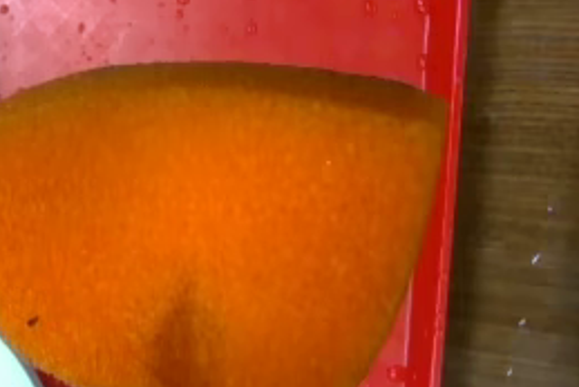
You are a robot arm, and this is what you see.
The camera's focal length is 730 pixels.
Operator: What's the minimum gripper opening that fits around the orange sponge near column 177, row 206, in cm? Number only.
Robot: 4.8
